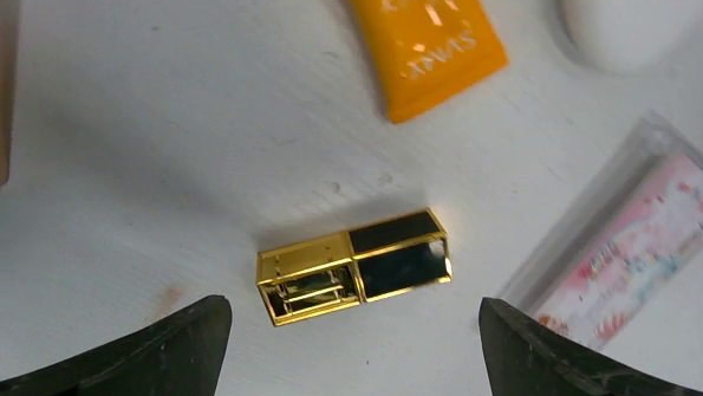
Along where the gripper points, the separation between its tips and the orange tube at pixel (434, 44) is 6.7 centimetres.
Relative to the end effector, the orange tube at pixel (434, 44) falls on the right.
